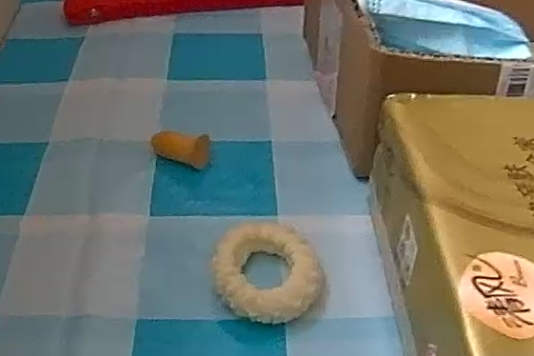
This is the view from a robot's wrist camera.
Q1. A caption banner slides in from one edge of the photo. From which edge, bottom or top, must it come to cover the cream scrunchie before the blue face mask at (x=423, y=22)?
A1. bottom

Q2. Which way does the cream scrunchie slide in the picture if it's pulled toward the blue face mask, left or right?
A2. right

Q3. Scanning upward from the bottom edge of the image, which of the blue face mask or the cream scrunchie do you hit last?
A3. the blue face mask

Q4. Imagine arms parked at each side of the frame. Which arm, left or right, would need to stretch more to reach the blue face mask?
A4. left

